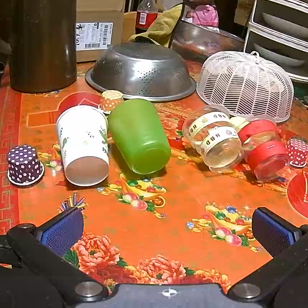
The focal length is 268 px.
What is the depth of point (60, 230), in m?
0.11
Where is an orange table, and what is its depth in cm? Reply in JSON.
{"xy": [167, 228], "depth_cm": 28.0}
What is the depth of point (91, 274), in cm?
22.1
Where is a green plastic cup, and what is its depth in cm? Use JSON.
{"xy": [139, 135], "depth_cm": 31.4}
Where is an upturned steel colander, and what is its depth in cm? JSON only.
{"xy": [142, 72], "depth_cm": 51.0}
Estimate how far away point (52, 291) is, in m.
0.06
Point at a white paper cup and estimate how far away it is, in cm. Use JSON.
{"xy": [82, 146], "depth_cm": 28.1}
